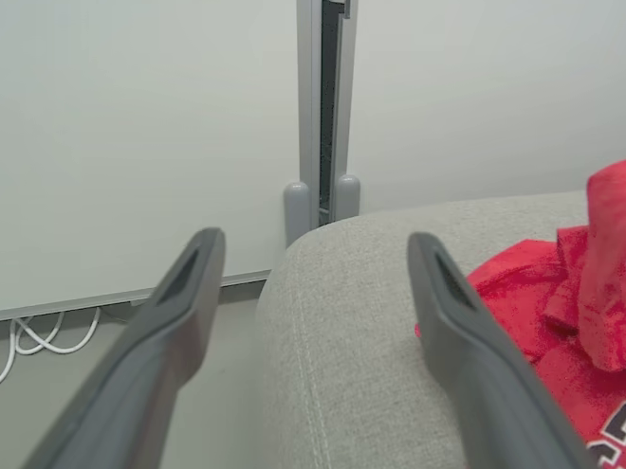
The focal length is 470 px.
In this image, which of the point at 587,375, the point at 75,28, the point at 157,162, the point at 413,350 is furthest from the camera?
the point at 157,162

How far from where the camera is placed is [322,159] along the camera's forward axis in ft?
2.253

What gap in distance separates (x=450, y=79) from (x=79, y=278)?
0.614 meters

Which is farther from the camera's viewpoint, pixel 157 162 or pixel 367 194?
pixel 367 194

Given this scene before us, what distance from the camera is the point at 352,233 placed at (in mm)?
409

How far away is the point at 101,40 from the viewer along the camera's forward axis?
516 millimetres

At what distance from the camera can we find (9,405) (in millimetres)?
660

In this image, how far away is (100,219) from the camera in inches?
25.52

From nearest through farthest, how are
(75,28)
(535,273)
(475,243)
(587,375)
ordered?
(587,375)
(535,273)
(475,243)
(75,28)

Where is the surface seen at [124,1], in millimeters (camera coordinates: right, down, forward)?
(-206, -255, 498)

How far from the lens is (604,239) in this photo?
0.182 meters

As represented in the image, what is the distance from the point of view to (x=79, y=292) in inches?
28.05

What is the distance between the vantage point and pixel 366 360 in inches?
11.49

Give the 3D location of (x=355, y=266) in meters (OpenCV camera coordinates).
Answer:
(0.033, 0.025, 0.365)

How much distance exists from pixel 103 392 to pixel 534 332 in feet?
0.691

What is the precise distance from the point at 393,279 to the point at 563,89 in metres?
0.536

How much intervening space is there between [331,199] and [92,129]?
34.6cm

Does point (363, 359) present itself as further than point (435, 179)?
No

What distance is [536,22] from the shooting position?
2.013 feet

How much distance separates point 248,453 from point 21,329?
0.442m

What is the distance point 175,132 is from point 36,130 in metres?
0.163

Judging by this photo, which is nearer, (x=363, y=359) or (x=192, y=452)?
(x=363, y=359)

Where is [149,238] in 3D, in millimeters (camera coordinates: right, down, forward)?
(-240, 5, 684)
